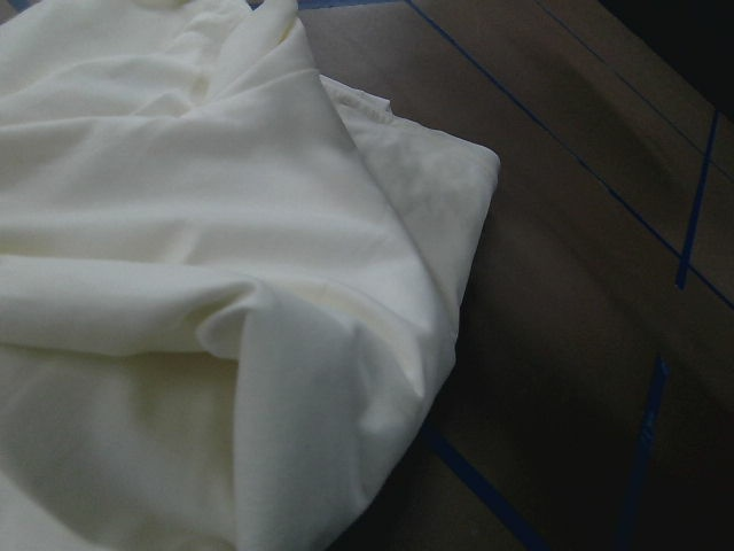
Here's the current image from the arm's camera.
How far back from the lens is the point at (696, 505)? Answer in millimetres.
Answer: approx. 311 mm
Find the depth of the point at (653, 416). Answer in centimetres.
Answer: approx. 34.2 cm
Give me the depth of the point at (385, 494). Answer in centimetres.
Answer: approx. 21.5 cm
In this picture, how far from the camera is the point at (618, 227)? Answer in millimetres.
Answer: approx. 490 mm
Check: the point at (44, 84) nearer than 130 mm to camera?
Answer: no
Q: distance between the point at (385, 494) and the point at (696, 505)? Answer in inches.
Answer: approx. 8.4 in
